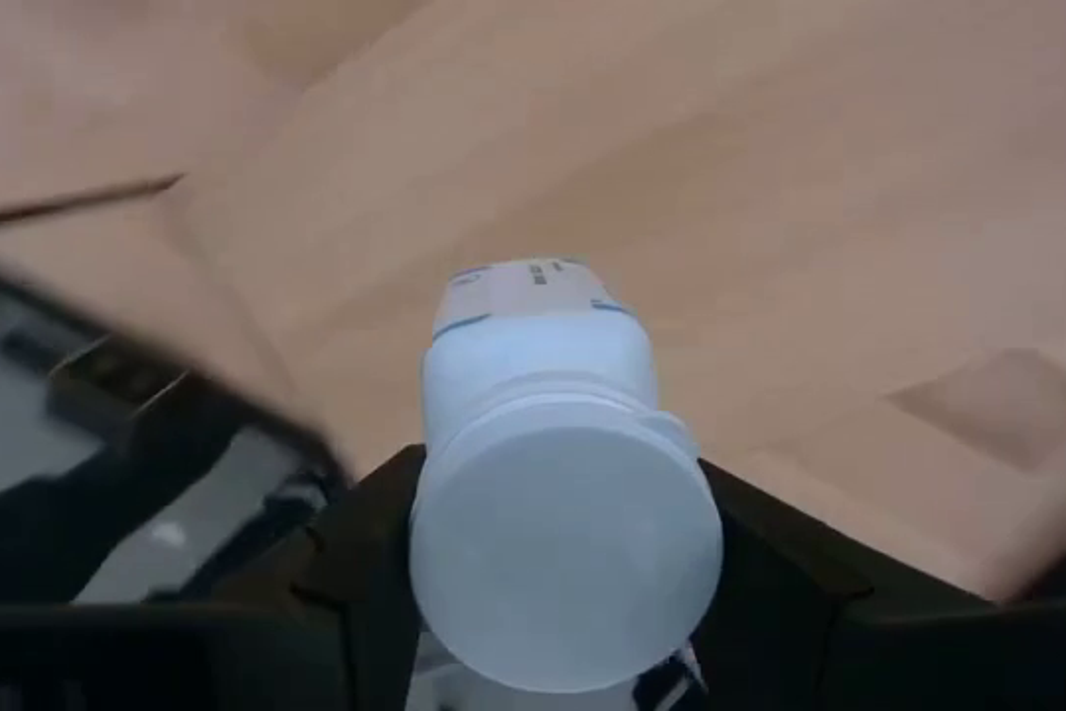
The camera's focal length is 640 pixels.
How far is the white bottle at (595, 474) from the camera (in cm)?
7.8
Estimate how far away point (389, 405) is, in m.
0.26
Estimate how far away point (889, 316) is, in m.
0.22
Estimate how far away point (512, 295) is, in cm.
11.2
